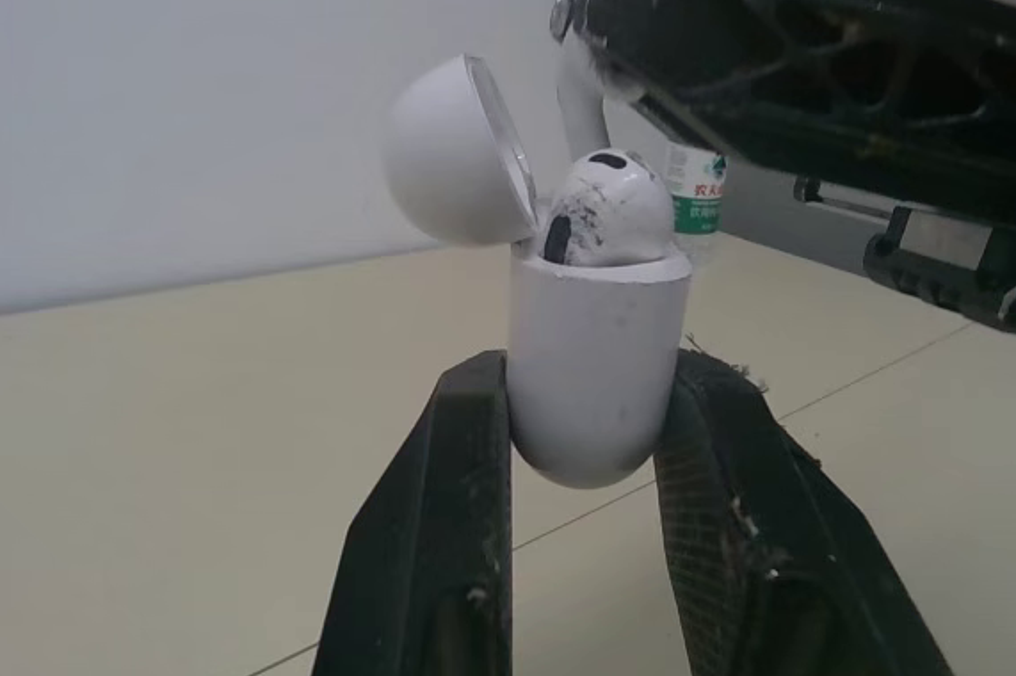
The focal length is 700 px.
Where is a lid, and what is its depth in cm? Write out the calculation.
Position in the image: (458, 171)
Endpoints: (425, 75), (481, 244)
Apparent span = sqrt((481 - 425)^2 + (244 - 75)^2) = 178 px
Real span: about 1.8 cm
Distance from the camera = focal length * real span / apparent span = 700 * 1.8 / 178 = 7.1 cm
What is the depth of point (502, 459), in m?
0.071
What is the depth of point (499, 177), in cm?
6.6
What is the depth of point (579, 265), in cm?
7.4
